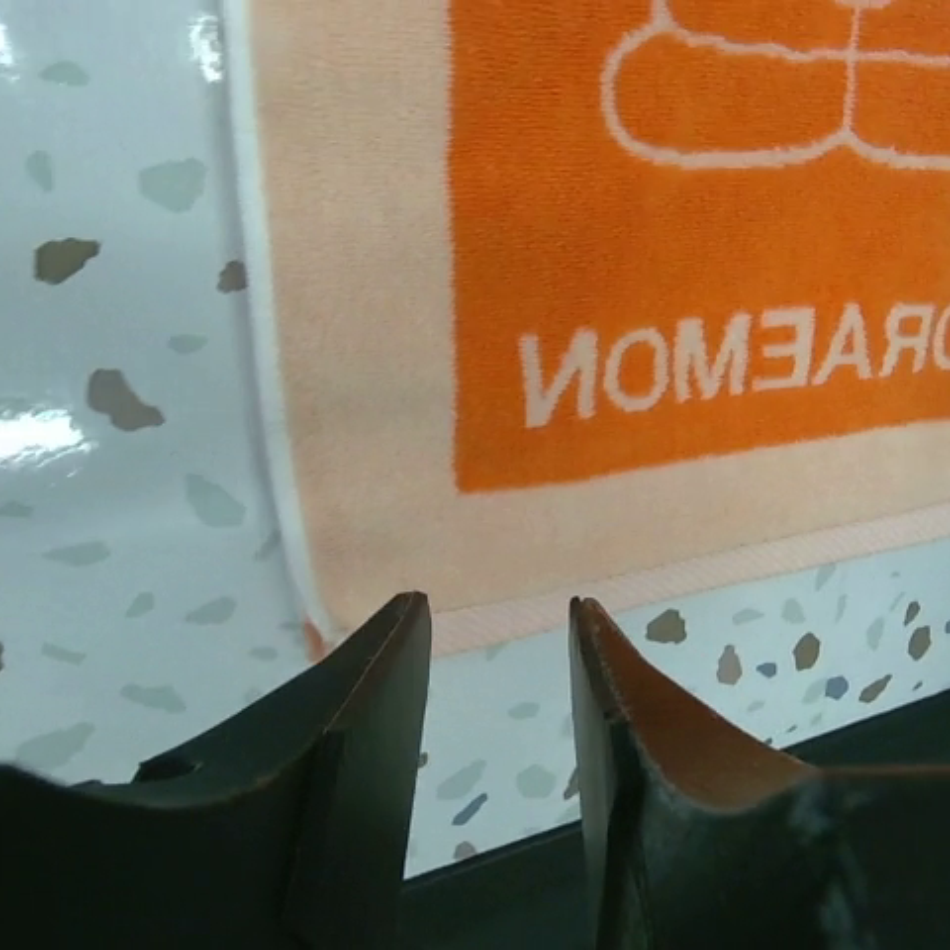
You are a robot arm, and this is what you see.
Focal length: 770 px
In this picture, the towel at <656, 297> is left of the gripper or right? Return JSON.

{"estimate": "right"}

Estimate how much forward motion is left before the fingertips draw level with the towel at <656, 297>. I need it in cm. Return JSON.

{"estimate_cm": 11.7}

